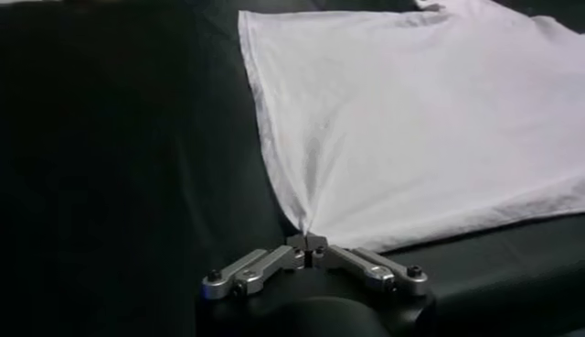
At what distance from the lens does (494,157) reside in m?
0.296

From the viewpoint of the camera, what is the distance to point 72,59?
0.368m

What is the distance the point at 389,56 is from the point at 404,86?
0.060m

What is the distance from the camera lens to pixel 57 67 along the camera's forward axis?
0.359 meters

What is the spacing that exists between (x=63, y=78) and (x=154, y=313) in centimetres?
30.2

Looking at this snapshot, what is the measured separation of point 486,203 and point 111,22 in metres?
0.515

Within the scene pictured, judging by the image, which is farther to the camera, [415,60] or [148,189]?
[415,60]

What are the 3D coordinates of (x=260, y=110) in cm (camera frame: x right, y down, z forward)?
(-3.5, -6.3, 32.3)

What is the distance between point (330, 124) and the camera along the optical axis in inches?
12.35

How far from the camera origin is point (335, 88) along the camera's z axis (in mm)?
350

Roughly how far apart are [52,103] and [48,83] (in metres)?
0.038

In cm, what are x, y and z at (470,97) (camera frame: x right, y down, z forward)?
(20.7, -8.3, 34.8)

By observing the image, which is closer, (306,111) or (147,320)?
(147,320)

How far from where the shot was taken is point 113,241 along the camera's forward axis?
0.781 ft

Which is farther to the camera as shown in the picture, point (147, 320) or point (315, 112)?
point (315, 112)

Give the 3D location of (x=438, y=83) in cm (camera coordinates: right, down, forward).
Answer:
(17.5, -10.2, 36.0)

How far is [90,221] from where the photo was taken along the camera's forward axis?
248mm

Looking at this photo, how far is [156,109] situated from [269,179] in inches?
6.01

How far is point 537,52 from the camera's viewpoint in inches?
15.85

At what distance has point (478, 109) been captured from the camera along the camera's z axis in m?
0.337

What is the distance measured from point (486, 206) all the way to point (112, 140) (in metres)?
0.362
